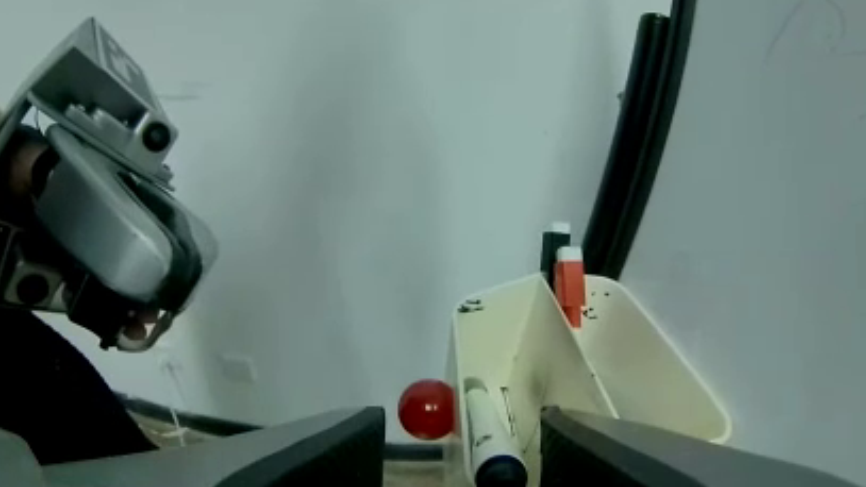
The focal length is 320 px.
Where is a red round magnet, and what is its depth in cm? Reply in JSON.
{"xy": [428, 407], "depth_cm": 14.0}
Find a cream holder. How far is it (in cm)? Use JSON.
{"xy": [633, 366], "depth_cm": 16.0}
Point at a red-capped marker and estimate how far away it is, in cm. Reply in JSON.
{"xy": [571, 288], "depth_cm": 15.8}
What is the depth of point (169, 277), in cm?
7.9
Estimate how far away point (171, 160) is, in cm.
52.5
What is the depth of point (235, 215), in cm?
58.9
